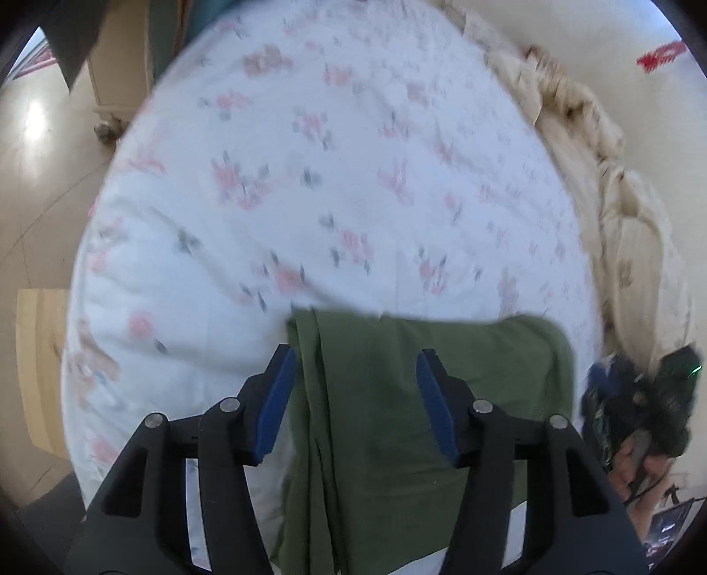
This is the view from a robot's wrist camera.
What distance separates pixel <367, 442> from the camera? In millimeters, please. 160
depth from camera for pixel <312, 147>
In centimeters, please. 21.2
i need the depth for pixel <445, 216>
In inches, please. 10.8
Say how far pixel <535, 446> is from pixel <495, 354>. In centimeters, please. 16.8
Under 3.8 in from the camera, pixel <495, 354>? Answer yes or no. no
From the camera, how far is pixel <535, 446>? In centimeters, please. 5.8
